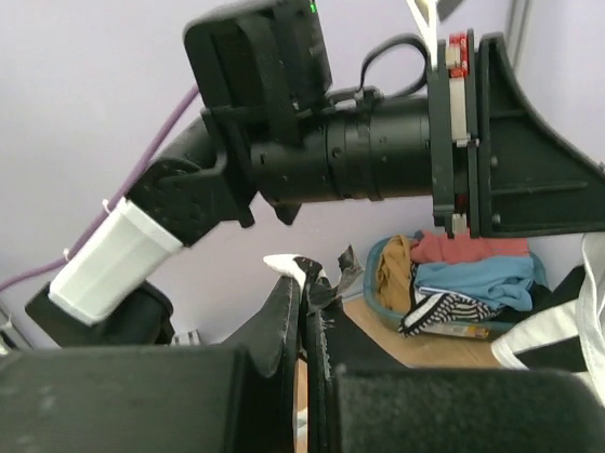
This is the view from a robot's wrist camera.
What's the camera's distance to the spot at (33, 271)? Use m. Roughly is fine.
roughly 0.61 meters
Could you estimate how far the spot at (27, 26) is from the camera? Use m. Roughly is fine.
roughly 0.54 meters
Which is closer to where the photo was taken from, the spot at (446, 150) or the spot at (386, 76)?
the spot at (446, 150)
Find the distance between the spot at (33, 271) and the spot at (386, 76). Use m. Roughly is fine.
roughly 0.65 meters
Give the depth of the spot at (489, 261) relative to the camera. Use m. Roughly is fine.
roughly 0.84 meters
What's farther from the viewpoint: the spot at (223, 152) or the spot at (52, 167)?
the spot at (52, 167)
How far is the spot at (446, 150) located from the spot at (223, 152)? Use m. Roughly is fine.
roughly 0.12 meters
